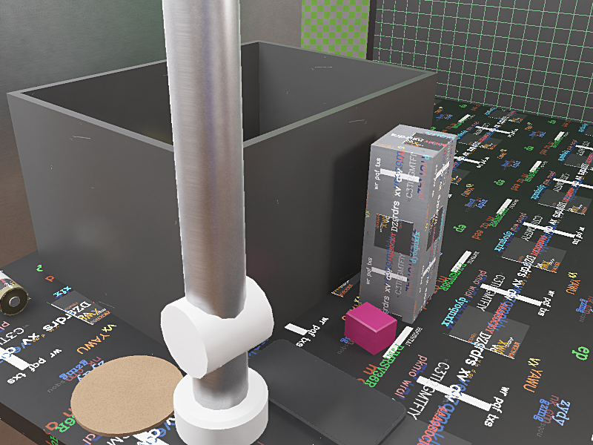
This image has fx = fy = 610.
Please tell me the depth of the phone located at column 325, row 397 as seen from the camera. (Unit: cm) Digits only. 55.3
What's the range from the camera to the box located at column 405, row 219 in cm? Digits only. 61.8
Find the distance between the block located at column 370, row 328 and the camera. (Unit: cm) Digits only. 60.9
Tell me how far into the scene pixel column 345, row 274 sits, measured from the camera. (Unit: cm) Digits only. 73.3
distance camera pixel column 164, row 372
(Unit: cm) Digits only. 58.4
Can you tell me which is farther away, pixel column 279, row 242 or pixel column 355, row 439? pixel column 279, row 242
